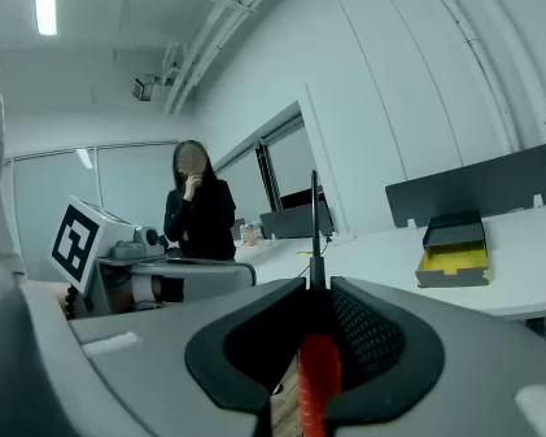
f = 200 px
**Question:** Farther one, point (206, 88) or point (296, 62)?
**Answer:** Point (206, 88)

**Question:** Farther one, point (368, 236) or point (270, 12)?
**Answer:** Point (270, 12)

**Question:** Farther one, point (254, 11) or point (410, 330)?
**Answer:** Point (254, 11)

